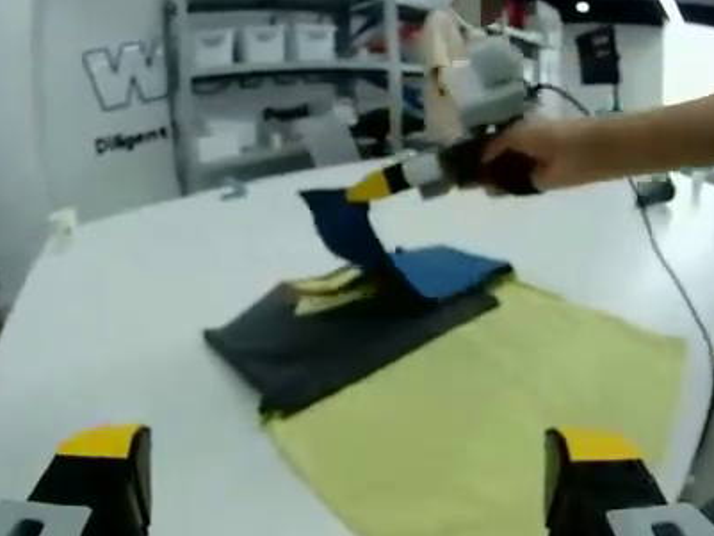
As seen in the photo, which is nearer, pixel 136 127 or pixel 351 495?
pixel 351 495

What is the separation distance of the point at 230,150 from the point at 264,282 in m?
1.852

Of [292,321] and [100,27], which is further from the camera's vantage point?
[100,27]

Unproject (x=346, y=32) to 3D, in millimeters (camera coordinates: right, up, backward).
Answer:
(-80, 2039, -2840)

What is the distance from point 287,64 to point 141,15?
1197 mm

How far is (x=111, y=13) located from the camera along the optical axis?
1.743m

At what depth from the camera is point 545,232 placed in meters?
0.641

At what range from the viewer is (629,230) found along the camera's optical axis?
2.102ft

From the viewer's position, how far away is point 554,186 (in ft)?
0.925

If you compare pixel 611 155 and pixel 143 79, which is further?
pixel 143 79

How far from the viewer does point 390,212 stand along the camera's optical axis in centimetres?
76.7

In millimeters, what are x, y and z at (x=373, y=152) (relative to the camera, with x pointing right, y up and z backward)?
(117, 828, -2628)

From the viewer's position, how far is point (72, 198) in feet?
6.646

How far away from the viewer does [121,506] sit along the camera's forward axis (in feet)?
0.199

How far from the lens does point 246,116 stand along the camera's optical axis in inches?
103.38

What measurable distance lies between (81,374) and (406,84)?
3.395 m

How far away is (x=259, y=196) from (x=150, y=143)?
1.903m

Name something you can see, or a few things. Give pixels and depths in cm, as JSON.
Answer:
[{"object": "garment", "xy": [357, 321], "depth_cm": 39.8}, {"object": "white table", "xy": [125, 374], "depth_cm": 32.3}, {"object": "yellow template", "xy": [481, 454], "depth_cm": 23.8}]
